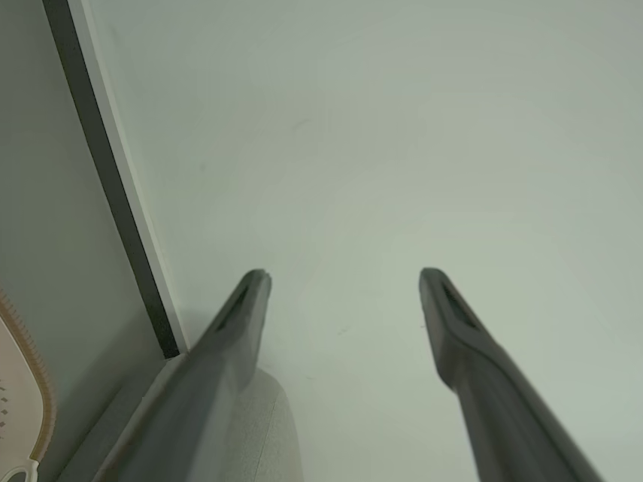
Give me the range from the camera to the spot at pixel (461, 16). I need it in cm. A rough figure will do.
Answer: Its depth is about 48 centimetres.
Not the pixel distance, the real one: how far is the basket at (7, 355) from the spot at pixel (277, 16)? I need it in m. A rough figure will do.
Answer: About 0.52 metres.
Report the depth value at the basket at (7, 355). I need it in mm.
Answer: About 370 millimetres from the camera.
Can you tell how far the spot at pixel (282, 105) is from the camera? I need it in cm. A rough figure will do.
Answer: 57 centimetres, roughly.
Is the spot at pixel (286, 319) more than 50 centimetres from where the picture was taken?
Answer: yes
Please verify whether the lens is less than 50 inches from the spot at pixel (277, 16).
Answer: yes
